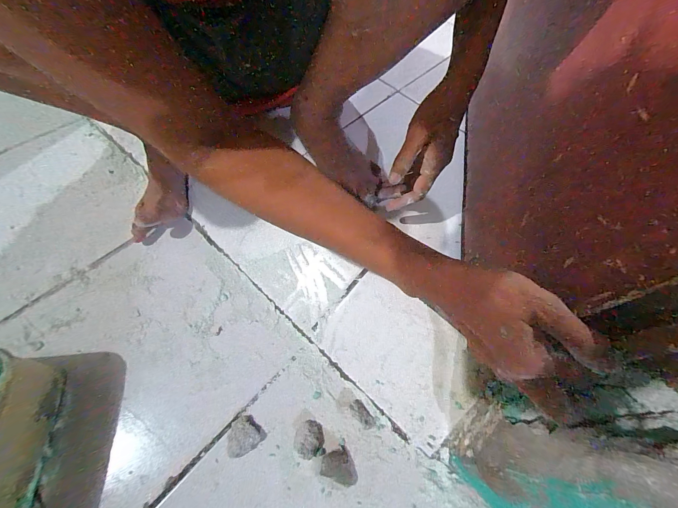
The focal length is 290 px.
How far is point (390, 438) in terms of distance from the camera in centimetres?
33.7

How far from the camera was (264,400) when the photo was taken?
0.347 metres

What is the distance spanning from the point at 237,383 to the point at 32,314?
27.7 centimetres

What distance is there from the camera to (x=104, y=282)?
1.283 ft

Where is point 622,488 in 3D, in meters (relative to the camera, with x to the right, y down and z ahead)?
(0.137, 0.113, 0.141)

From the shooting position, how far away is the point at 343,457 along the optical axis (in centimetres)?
32.1

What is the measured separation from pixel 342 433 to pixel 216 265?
0.906ft

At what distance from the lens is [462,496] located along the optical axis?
0.314 metres

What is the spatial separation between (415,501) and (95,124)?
76.1 centimetres

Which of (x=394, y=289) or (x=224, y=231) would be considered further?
(x=224, y=231)

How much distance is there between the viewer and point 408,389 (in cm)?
34.3

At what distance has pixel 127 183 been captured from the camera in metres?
0.482

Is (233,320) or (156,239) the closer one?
(233,320)

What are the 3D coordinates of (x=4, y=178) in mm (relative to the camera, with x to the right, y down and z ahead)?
(-524, -118, 461)

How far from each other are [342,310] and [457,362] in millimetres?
146

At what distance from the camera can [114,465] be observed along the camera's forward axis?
30.7 cm

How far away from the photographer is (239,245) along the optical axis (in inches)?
16.68

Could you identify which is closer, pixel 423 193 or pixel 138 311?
pixel 423 193

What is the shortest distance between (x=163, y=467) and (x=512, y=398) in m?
0.364

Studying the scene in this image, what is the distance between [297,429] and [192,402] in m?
0.125

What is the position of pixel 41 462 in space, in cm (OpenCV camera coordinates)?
(-29.6, 20.9, 29.3)
